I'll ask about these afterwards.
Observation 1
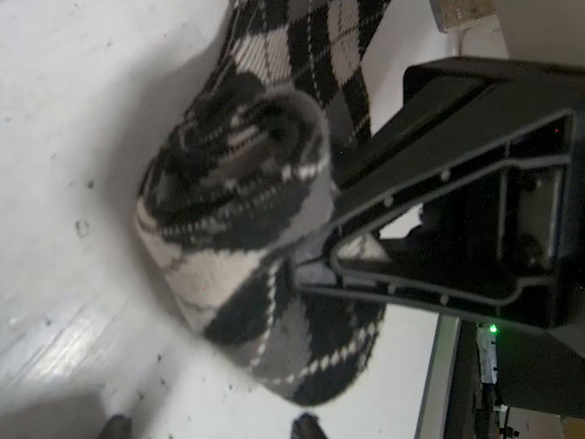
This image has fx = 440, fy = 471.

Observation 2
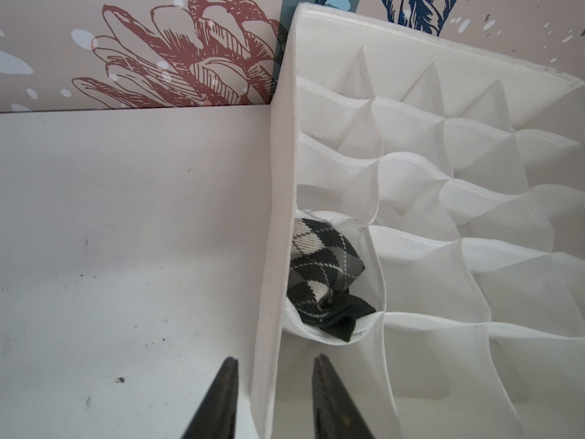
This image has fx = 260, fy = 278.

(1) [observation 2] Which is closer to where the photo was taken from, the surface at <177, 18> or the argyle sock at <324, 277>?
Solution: argyle sock at <324, 277>
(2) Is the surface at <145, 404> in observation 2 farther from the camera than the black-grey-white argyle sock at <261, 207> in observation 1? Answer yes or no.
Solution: Yes.
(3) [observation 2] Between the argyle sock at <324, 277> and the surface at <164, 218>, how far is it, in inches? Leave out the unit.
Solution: 6.6
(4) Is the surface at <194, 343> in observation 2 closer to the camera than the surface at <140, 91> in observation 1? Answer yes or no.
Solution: No.
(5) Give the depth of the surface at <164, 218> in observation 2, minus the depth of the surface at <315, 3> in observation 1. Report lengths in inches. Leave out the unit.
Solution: 3.7
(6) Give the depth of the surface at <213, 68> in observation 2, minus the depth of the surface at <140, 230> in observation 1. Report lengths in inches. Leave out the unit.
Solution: 8.0
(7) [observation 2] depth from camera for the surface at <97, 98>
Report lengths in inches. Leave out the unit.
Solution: 11.3
